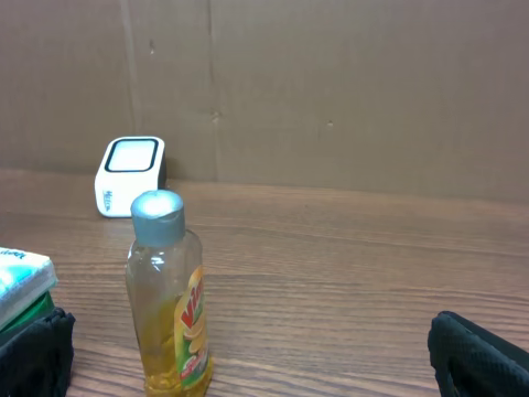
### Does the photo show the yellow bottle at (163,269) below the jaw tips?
No.

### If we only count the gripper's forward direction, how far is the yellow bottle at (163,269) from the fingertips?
Around 10.6 centimeters.

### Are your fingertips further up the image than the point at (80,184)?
No.

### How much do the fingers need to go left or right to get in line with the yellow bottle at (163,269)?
Left by 5.8 centimeters.

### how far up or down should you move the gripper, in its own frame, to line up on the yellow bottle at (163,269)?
Down by 5.8 centimeters.

